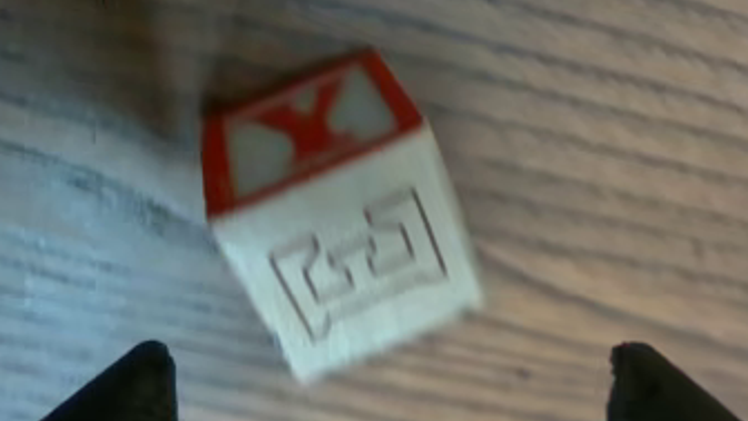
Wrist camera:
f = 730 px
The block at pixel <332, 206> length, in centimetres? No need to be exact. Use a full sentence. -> Physically, the block at pixel <332, 206> is about 4 cm in length.
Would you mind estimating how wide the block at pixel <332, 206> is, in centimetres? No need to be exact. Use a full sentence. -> The real-world width of the block at pixel <332, 206> is close to 3 cm.
